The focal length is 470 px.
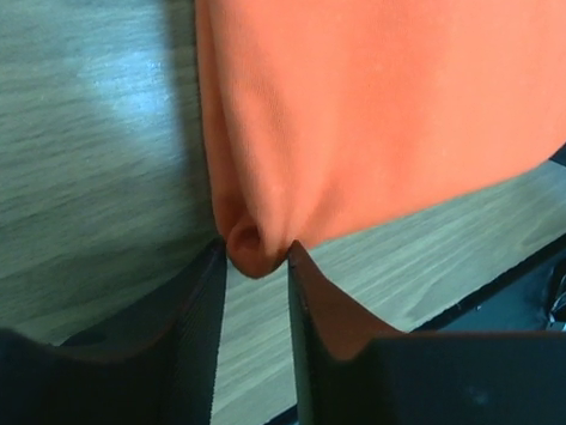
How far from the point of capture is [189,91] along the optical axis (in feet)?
0.404

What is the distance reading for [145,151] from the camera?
123 millimetres

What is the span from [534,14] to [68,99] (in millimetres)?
173

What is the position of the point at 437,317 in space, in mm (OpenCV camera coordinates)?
(90, 61, 278)

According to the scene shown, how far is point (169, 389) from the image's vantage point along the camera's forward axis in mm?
75

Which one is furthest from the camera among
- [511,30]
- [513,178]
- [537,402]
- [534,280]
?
[534,280]

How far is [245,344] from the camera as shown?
0.181m

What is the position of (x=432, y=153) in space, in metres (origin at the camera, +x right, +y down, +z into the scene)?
(0.054, -0.022, 0.171)

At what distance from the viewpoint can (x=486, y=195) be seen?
0.248 metres

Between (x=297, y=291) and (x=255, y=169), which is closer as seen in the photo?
(x=297, y=291)

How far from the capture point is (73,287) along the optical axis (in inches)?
5.01

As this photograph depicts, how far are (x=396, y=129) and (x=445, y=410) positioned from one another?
13.7 centimetres

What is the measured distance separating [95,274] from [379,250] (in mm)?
124

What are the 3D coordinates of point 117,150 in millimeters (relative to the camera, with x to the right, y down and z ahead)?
(-42, -16, 118)

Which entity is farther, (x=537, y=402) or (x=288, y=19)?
(x=288, y=19)

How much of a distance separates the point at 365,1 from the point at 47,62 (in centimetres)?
8.6

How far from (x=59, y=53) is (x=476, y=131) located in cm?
15.2

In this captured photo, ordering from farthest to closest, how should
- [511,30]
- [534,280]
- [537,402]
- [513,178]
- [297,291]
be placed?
1. [534,280]
2. [513,178]
3. [511,30]
4. [297,291]
5. [537,402]

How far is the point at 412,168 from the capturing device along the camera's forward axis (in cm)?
16.7

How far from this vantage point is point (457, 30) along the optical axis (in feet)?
0.515

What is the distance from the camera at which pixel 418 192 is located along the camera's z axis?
0.569ft

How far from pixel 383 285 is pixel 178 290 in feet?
0.465

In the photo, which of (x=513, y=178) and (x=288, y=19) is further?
(x=513, y=178)
